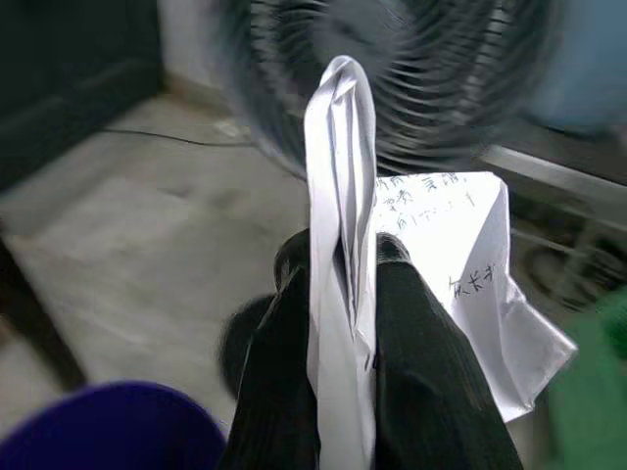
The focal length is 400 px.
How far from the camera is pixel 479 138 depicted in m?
0.30

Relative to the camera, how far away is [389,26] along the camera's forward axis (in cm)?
28.1

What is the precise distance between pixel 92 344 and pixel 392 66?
79.8 centimetres

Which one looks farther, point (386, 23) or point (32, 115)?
point (32, 115)

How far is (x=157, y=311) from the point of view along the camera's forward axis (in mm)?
861

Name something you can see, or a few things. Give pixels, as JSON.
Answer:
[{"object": "creased white paper", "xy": [343, 284]}]

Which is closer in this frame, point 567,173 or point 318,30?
point 318,30

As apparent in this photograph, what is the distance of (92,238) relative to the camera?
0.95 metres

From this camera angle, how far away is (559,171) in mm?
803

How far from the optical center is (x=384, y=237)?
81mm

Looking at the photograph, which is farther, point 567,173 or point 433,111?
point 567,173

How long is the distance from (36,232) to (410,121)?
0.96 metres

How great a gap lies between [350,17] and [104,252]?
0.86 meters

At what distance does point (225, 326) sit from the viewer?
864 millimetres

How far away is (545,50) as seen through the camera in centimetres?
26.2

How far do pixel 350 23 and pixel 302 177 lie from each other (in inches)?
5.44

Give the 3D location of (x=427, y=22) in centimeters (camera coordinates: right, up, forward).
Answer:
(8.0, 14.7, 27.6)

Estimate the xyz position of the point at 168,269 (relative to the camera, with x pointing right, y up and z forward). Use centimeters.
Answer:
(-34.1, -8.9, 93.1)
